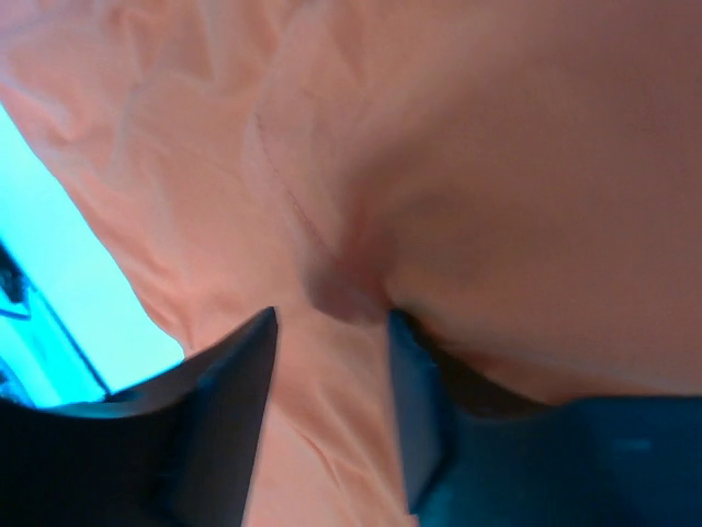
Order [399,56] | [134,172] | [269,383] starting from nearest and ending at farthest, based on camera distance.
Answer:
[399,56] → [269,383] → [134,172]

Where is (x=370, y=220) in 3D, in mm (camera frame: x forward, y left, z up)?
(134, -6, 16)

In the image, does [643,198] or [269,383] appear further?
[269,383]

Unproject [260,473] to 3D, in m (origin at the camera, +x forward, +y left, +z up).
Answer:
(0.259, 0.055, -0.123)

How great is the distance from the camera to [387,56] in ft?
0.366

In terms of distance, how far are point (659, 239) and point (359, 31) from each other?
0.289 ft

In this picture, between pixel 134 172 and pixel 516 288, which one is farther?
pixel 134 172

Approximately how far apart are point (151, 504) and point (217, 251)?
144 mm

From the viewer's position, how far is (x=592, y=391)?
109 millimetres

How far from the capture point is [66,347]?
433mm

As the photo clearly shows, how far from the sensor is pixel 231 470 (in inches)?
3.56

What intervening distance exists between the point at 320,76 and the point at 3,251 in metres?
0.462

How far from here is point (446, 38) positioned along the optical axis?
102mm

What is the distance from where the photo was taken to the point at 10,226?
0.395 meters

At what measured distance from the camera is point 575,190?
0.097m

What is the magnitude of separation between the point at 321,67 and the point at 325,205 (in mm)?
42

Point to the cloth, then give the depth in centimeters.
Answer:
[494,165], 10.6 centimeters

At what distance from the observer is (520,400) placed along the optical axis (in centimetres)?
7.3
